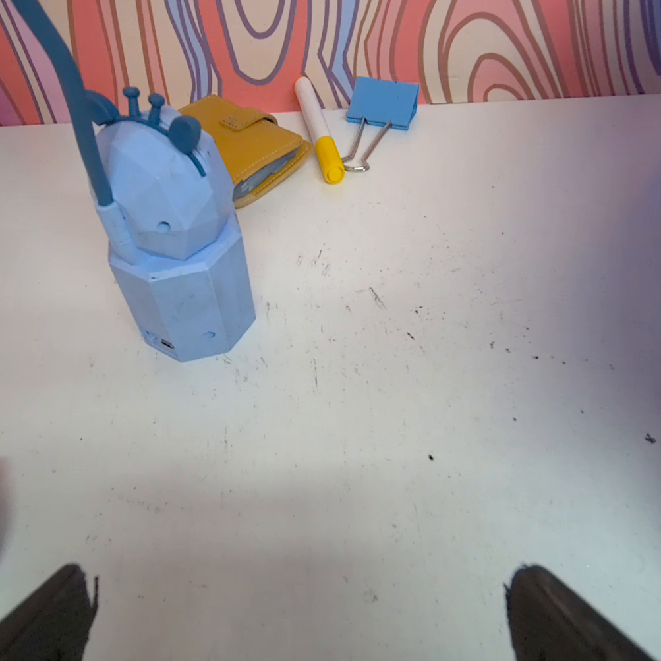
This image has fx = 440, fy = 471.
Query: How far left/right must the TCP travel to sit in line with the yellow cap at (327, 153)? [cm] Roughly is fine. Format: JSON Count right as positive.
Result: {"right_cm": 2}
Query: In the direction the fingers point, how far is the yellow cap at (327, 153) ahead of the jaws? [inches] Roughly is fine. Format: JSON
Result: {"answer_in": 10}
